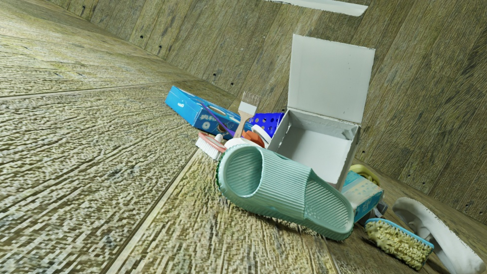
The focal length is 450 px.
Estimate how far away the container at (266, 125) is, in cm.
136.3
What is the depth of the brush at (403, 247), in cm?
88.2
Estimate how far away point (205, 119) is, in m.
1.216
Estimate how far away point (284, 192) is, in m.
0.677
